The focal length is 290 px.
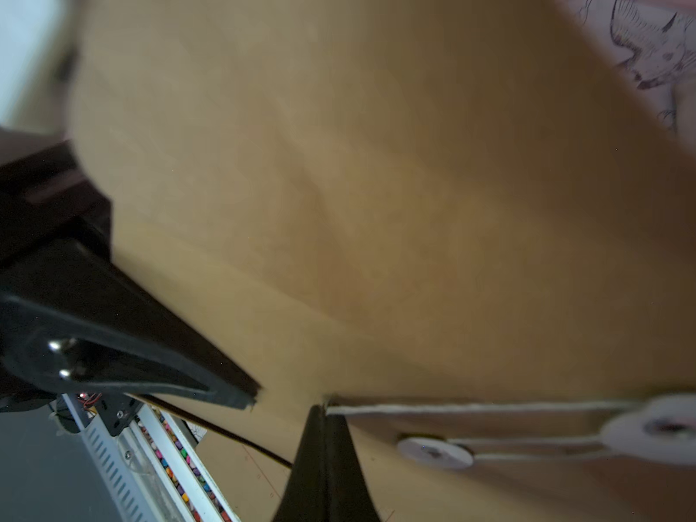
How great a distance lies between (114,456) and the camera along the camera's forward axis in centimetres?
38.4

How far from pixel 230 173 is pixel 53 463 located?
62.5 cm

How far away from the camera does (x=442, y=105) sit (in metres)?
0.038

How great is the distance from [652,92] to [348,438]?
0.456 meters

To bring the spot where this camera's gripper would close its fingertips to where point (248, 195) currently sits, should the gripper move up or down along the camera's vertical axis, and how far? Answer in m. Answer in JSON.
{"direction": "up", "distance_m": 0.059}

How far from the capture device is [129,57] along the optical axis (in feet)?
0.130

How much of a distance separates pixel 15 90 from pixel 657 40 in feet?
1.724

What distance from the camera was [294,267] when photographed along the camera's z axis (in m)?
0.056

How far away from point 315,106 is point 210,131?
1.7cm

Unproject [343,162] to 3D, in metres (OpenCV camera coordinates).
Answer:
(-0.001, -0.013, 0.042)

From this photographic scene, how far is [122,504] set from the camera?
0.369m

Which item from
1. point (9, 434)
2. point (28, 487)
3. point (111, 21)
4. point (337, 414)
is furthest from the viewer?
point (9, 434)

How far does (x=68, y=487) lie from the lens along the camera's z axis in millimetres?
390

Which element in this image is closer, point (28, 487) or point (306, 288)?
point (306, 288)

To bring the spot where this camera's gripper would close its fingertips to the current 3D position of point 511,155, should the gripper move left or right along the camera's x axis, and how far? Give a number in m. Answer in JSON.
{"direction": "right", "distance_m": 0.028}

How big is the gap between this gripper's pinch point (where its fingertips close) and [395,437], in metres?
0.024

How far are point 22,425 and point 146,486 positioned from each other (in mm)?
270

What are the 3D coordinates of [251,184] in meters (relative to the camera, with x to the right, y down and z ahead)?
(-0.016, -0.012, 0.046)

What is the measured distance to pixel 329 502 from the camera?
0.203ft

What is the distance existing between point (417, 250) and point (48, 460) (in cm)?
64.6

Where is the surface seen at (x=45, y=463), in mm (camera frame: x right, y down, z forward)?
(-455, 284, 408)

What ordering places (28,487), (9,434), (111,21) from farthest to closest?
(9,434) → (28,487) → (111,21)

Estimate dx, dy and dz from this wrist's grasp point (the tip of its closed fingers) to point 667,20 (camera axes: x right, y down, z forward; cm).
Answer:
(35.2, -29.2, 24.7)

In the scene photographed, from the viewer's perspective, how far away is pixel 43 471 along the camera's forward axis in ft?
1.329

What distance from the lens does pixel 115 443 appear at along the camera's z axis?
1.269ft

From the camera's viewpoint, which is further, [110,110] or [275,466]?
[275,466]

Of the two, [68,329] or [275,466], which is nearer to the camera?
[68,329]
